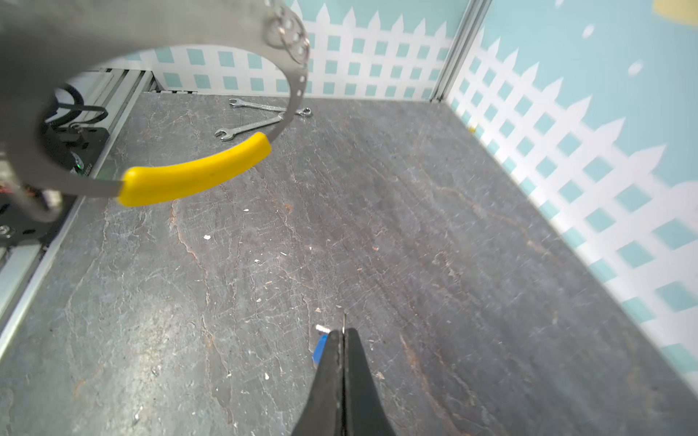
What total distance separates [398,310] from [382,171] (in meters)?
0.235

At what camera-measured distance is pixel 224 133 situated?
0.441 m

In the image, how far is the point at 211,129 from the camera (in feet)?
1.457

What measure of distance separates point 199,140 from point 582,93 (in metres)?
0.653

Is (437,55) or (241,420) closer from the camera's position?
(241,420)

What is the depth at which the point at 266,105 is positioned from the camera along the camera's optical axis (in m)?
0.513

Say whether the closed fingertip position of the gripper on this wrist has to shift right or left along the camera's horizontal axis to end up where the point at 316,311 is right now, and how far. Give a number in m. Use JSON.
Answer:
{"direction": "left", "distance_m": 0.029}

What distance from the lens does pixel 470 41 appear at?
0.610 meters

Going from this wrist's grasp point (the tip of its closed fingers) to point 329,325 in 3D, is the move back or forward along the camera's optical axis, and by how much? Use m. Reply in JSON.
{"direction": "forward", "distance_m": 0.177}

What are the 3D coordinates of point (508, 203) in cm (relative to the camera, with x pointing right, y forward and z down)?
(30.2, 44.5, -0.9)

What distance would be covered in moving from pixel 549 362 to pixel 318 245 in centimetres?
30.2

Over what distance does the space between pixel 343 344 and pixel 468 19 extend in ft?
2.461

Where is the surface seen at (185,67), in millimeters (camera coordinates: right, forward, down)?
(-348, 541, -294)

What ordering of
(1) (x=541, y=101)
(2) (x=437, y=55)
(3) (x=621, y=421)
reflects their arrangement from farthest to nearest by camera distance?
(2) (x=437, y=55) → (1) (x=541, y=101) → (3) (x=621, y=421)

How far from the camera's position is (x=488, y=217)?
0.414 meters

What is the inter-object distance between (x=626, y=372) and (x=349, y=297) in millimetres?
339

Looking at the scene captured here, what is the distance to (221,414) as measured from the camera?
0.213 m

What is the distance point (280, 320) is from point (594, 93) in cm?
57.0

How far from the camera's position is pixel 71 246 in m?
0.279

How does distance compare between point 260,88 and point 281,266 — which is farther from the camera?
point 260,88

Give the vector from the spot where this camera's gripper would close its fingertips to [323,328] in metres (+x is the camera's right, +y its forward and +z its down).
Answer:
(-0.021, 0.174, 0.073)

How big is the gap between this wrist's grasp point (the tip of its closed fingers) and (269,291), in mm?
211

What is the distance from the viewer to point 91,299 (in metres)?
0.250

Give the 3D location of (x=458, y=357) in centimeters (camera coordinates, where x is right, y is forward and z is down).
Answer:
(12.9, 27.2, 15.5)

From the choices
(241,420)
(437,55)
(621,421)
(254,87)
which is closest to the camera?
(241,420)

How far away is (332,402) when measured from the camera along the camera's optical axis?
6.2 cm

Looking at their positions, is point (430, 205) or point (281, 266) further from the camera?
point (430, 205)
